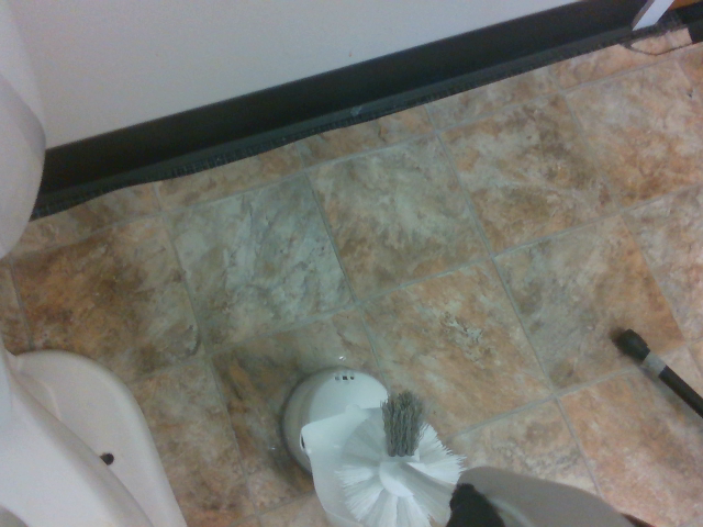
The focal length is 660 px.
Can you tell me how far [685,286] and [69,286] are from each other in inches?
28.37

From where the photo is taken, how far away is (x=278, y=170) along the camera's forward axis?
2.694 ft

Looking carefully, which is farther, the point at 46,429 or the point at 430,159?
the point at 430,159

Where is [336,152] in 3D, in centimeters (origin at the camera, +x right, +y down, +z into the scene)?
(-2.2, -12.9, 83.4)

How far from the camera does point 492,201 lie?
2.725 feet

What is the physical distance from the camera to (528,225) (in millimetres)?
824

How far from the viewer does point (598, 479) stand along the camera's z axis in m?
0.73

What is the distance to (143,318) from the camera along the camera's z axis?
74.4 cm

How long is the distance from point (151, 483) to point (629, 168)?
67.7cm

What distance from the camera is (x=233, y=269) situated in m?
0.77

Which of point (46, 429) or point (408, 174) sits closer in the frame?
point (46, 429)

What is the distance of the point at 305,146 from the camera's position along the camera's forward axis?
83.1 centimetres

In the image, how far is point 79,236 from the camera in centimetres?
76.7

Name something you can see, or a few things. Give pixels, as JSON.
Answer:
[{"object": "black baseboard", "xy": [331, 92]}, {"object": "small white brush holder", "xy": [328, 408]}]

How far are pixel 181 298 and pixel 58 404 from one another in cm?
16.4

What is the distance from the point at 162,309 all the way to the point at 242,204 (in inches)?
6.13

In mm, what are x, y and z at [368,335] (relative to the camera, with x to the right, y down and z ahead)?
(17, 92, 761)
